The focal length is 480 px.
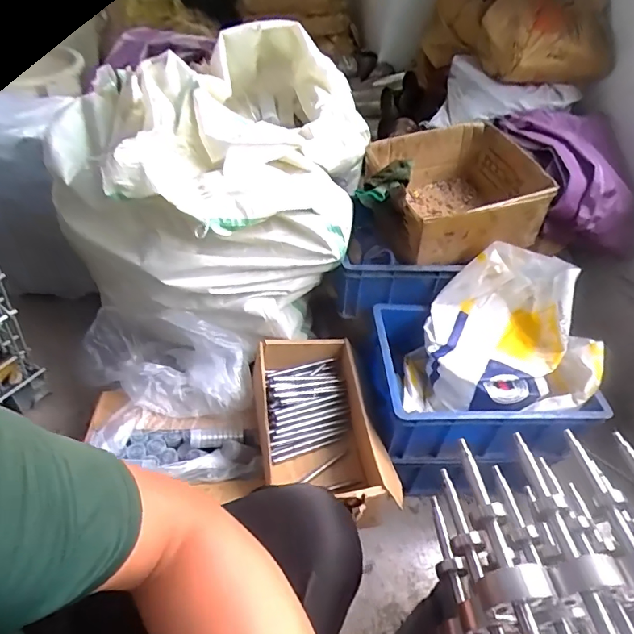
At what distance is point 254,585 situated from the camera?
14.55 inches

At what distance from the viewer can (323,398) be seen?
3.230 feet

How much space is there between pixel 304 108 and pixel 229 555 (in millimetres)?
924

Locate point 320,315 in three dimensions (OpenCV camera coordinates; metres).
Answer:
(0.009, -0.003, 1.163)

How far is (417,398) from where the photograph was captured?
0.95 meters

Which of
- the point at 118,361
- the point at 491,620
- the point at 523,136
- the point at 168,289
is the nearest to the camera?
the point at 491,620

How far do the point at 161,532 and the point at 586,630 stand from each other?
1.245ft

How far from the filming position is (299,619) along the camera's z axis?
0.37 meters

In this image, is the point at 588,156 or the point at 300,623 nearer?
the point at 300,623

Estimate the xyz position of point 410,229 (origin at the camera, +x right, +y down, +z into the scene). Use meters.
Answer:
(0.184, -0.171, 0.933)

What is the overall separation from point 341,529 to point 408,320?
0.66 meters

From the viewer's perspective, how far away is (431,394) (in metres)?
0.97

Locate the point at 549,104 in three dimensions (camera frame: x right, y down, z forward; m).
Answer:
(0.591, -0.539, 1.210)

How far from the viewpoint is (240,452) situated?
903 mm

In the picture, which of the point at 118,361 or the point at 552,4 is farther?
the point at 552,4

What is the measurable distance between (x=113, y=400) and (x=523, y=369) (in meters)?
0.83

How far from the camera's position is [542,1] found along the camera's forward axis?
45.84 inches

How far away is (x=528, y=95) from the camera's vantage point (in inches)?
49.18

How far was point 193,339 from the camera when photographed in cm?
97.0

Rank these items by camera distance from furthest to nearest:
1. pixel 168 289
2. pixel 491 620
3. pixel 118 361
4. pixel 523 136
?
pixel 523 136 → pixel 118 361 → pixel 168 289 → pixel 491 620

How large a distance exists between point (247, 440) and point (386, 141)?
698 millimetres

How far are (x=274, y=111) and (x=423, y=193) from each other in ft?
1.31

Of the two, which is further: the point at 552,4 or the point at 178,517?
the point at 552,4
